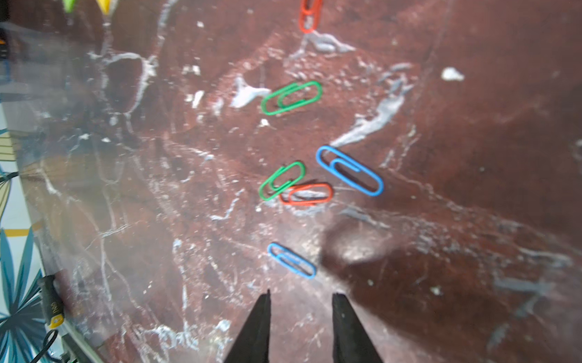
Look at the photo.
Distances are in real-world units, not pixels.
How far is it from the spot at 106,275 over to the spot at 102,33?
Approx. 24.5 cm

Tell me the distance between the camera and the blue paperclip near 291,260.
Approx. 11.7 cm

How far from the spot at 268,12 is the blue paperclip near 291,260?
Approx. 10.7 cm

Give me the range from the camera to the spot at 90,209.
Approx. 27.9 cm

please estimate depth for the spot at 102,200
Approx. 25.2 cm

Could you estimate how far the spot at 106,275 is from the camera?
Approx. 28.8 cm

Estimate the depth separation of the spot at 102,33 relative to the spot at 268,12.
Approx. 8.9 cm

